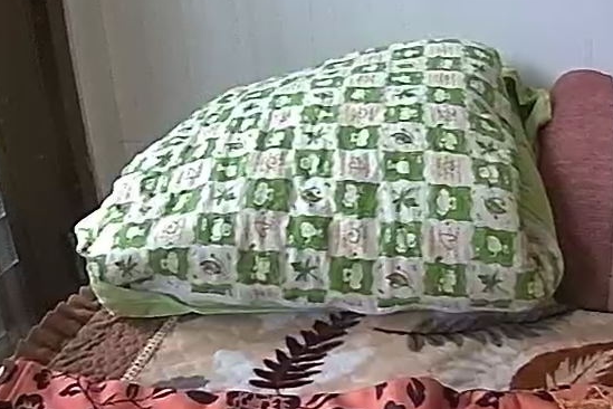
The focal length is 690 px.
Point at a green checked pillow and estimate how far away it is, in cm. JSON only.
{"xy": [336, 186], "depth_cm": 73.4}
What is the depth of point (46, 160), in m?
1.231
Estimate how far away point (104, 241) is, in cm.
77.1
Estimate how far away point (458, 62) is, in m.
0.832
